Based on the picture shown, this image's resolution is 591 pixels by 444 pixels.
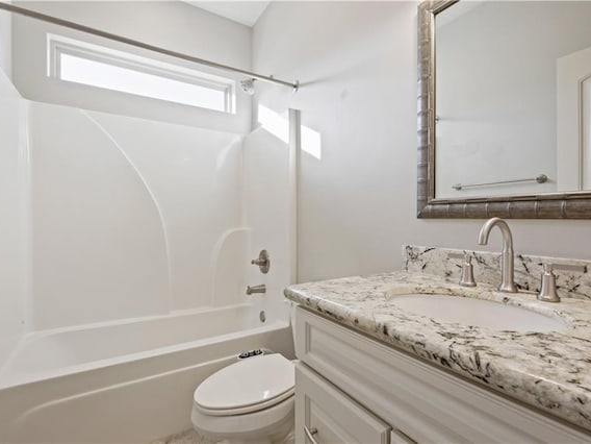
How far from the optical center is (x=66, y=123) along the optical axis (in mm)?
2038

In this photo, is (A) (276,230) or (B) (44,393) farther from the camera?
(A) (276,230)

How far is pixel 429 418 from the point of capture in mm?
533

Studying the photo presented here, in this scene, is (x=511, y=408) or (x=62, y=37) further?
(x=62, y=37)

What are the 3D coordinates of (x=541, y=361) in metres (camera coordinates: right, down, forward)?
(0.35, 0.20, 0.41)

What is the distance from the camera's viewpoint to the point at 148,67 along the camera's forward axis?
2.46 metres

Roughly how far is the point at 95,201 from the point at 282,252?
1.34m

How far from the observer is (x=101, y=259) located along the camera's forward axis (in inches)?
83.8

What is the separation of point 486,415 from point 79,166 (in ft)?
8.13

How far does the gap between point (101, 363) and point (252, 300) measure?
1.16 metres

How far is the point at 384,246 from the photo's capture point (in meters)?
1.32

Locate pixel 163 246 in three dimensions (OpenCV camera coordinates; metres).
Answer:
(-0.99, 0.19, 2.32)

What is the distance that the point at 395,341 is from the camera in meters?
0.56

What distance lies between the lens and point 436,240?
1.10m

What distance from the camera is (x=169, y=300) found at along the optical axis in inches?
90.1

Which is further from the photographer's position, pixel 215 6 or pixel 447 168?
pixel 215 6

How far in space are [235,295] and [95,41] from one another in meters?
2.17

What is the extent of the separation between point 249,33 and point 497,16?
237 centimetres

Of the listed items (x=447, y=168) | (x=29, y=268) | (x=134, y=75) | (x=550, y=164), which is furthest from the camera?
(x=134, y=75)

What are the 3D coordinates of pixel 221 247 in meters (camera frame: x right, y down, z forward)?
(-0.61, 0.21, 2.52)

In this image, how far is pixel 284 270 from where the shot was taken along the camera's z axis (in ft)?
6.49

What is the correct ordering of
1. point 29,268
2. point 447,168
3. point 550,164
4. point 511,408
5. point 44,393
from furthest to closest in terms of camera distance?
1. point 29,268
2. point 44,393
3. point 447,168
4. point 550,164
5. point 511,408

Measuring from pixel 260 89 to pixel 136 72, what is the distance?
0.97 m
